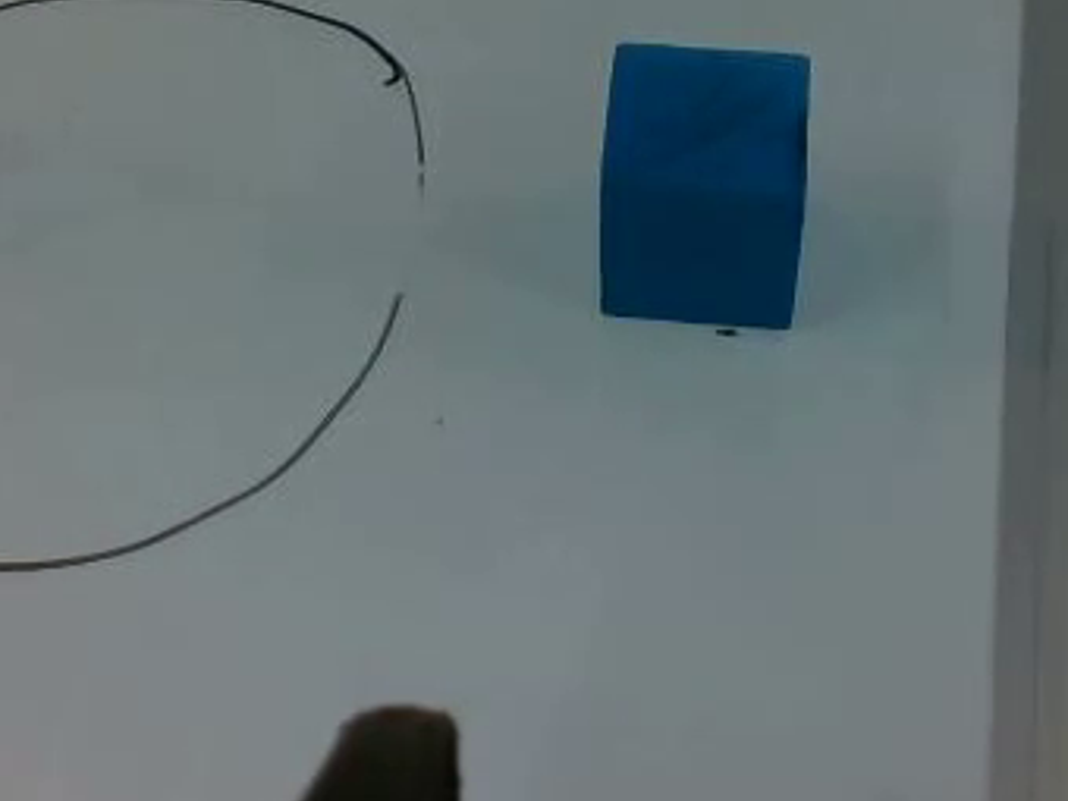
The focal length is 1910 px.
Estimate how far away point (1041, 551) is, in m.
0.435
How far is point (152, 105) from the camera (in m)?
0.544
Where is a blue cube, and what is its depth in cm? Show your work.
Location: (705, 139)
Edge pixels: (694, 320), (712, 51)
Size in the image = √((712 − 694)² + (320 − 51)²) = 270 px
Real size ≈ 6.7 cm
Distance = focal length × real size ÷ size in the image = 1910 × 6.7 ÷ 270 = 47.4 cm
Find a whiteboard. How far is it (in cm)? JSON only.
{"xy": [705, 579], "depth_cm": 43.3}
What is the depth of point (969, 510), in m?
0.442
